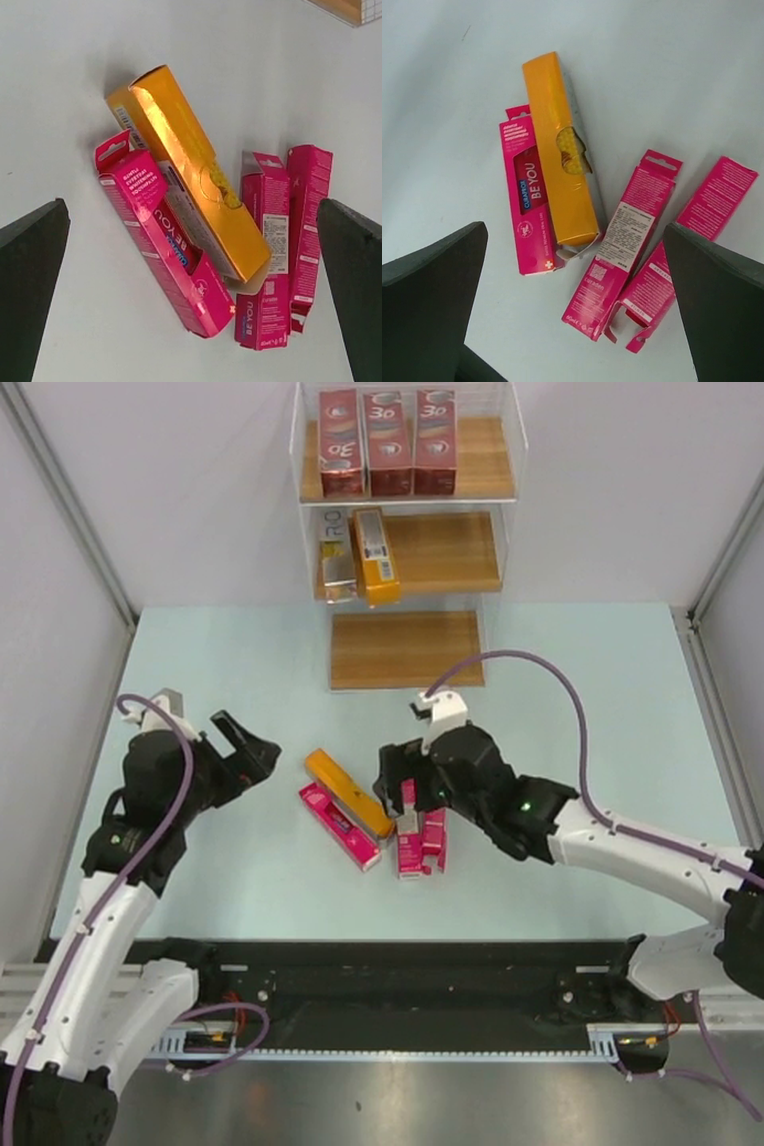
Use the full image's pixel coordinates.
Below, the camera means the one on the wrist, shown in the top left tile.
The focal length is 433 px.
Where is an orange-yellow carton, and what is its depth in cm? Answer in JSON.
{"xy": [190, 178], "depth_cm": 33.6}
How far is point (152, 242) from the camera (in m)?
0.33
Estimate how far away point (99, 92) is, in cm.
35.1
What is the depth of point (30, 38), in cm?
32.3
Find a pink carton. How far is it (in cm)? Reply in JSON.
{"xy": [165, 239], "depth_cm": 33.3}
